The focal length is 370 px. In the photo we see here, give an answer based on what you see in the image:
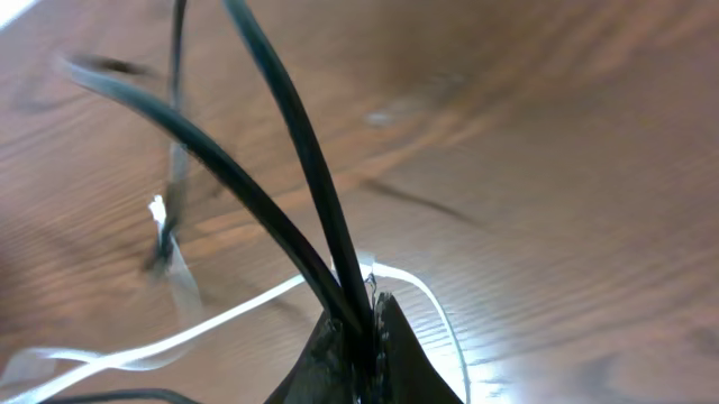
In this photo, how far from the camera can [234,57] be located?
333 mm

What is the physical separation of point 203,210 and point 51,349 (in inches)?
9.37

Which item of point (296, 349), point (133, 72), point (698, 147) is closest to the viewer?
point (698, 147)

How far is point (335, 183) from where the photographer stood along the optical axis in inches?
11.97

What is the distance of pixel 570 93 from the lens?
0.852ft

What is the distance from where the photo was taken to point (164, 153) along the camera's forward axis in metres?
0.350

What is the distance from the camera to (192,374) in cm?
33.5

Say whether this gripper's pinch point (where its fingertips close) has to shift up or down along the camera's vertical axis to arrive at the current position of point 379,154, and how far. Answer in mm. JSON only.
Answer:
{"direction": "up", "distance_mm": 72}

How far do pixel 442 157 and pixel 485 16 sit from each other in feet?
0.369

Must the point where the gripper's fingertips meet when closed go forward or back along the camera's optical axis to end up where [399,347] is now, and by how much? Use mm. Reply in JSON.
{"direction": "back", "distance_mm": 28}

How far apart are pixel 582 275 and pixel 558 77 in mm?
142

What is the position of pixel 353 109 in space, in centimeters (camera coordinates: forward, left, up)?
(30.2, 0.2, 7.5)

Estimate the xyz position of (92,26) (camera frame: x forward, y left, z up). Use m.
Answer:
(0.378, 0.276, 0.183)

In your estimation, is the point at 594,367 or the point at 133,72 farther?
the point at 133,72

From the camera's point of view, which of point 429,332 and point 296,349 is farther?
point 296,349

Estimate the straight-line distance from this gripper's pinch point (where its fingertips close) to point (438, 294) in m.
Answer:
0.199

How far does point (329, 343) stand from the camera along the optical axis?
69 millimetres

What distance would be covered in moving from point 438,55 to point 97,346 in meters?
0.426

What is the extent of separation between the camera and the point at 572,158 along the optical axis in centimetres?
25.8

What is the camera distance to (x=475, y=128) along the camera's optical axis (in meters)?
0.276

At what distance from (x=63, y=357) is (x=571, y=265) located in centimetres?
48.7

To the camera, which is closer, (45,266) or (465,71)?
(465,71)

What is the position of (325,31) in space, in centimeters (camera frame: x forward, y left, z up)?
(31.0, 2.6, 14.4)

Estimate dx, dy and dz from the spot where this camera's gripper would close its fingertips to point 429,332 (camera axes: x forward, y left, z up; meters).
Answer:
(0.186, -0.057, -0.067)

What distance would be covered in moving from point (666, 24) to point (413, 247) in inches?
9.11

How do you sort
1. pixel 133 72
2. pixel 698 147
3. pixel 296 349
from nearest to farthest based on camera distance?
pixel 698 147, pixel 296 349, pixel 133 72

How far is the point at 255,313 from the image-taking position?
32.0 cm
